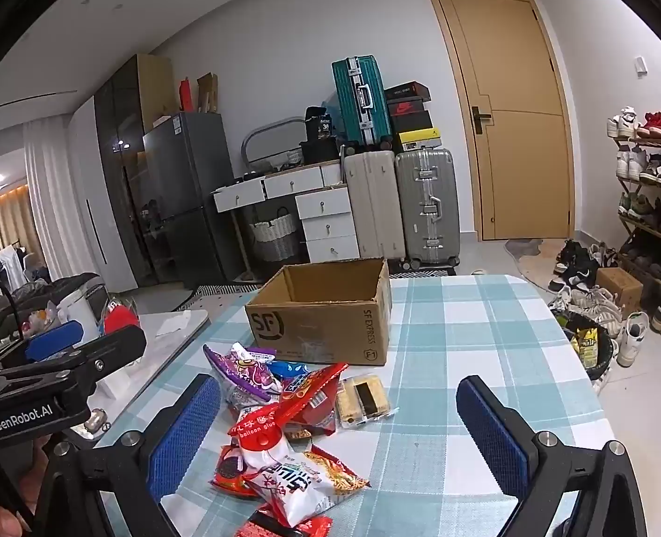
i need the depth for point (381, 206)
About 175 centimeters.
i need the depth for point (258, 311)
About 41 centimeters.
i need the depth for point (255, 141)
About 224 centimeters.
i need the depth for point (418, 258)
About 180 centimeters.
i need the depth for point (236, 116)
About 222 centimeters.
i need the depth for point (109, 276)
About 270 centimeters.
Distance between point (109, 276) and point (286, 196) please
Somewhere around 245 centimeters.
